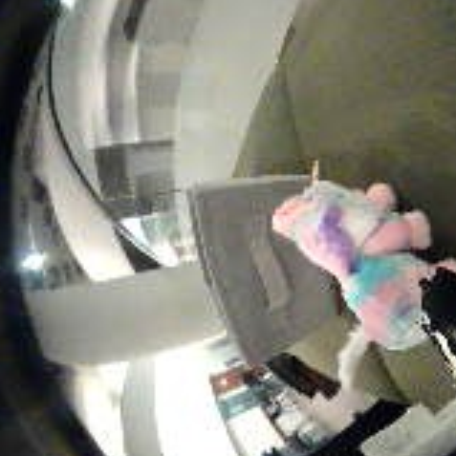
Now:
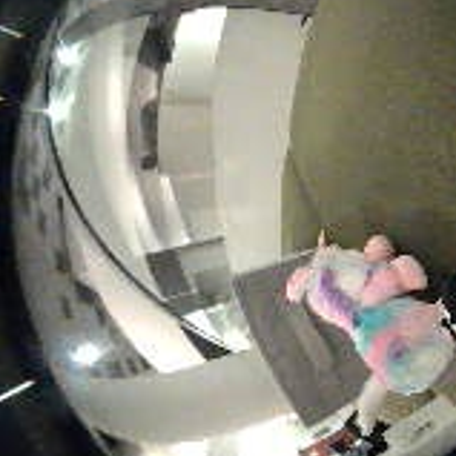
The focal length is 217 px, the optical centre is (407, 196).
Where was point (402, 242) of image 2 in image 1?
[406, 195]
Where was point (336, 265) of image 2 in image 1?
[346, 204]
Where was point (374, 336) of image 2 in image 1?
[375, 288]
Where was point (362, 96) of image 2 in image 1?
[409, 36]
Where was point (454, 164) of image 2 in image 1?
out of view
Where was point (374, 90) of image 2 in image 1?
[427, 36]
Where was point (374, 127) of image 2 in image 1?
[412, 73]
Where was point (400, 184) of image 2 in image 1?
[423, 140]
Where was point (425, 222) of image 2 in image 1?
[439, 185]
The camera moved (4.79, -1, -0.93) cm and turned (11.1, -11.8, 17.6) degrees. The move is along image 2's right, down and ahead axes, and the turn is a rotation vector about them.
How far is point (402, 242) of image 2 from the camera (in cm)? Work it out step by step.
Match in image 1: (406, 195)
Lens distortion: small
Corrected for the turn = (406, 195) rotated by (-11.1, 11.8, -17.6) degrees = (457, 231)
Disparity in x = 457 - 402 = 55 px
Pixels from centre = 457 - 407 = 50 px
Depth = (focal length * move right - pixels from centre * move ahead) / disparity = (217 * 4.79 - 50 * (-0.93)) / 55 = (1039.43 - (-46.5)) / 55 = 1085.93 / 55 = 19.7 cm
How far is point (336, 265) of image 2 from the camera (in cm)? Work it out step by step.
Match in image 1: (346, 204)
Lens distortion: small
Corrected for the turn = (346, 204) rotated by (-11.1, 11.8, -17.6) degrees = (402, 257)
Disparity in x = 402 - 336 = 66 px
Pixels from centre = 402 - 407 = -5 px
Depth = (focal length * move right - pixels from centre * move ahead) / disparity = (217 * 4.79 - (-5) * (-0.93)) / 66 = (1039.43 - 4.65) / 66 = 1034.78 / 66 = 15.7 cm
